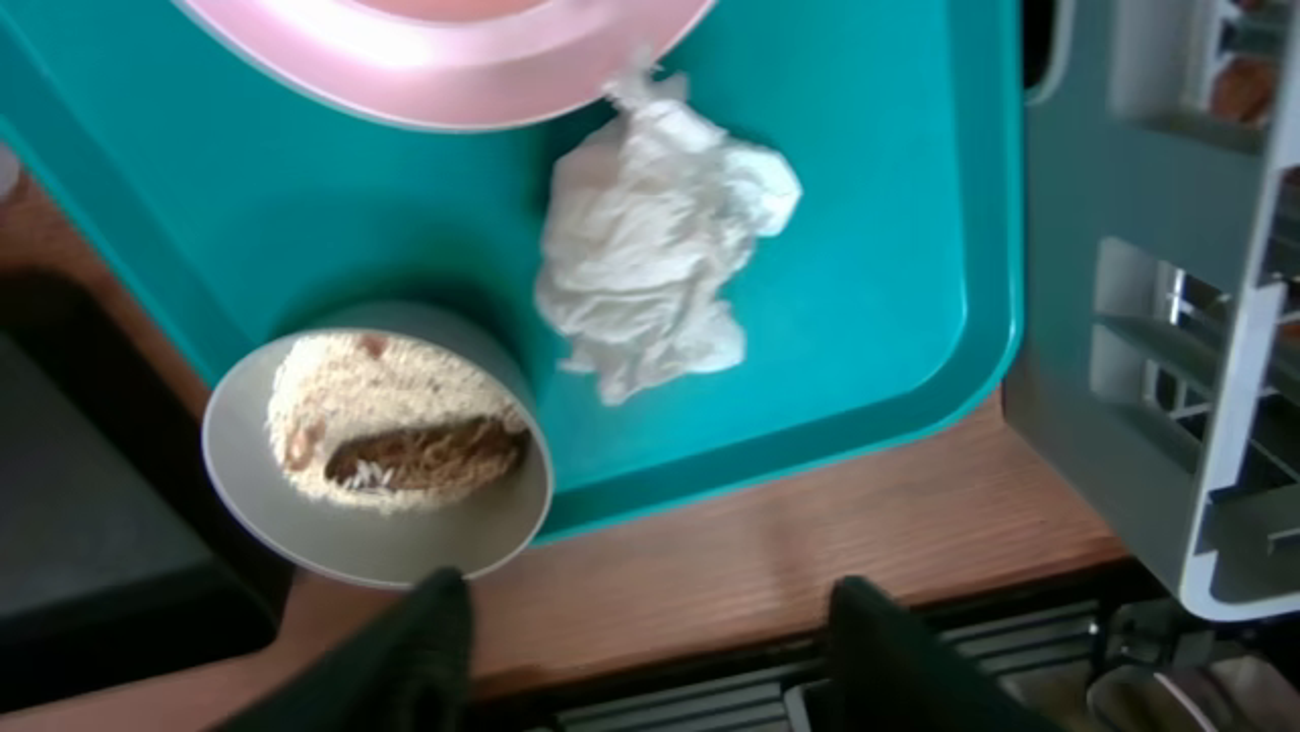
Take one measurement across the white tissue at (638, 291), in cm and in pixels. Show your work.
True size ≈ 8.4 cm
Edges: (601, 395), (700, 119)
Size in the image = sqrt((700 - 601)^2 + (395 - 119)^2) = 293 px
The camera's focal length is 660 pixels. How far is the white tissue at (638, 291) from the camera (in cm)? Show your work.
Distance from the camera = focal length * true size / size in the image = 660 * 8.4 / 293 = 18.9 cm
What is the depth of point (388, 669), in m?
0.066
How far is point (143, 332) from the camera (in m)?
0.254
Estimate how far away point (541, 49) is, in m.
0.193
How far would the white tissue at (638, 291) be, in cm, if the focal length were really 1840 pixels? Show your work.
Distance from the camera = focal length * true size / size in the image = 1840 * 8.4 / 293 = 52.8 cm
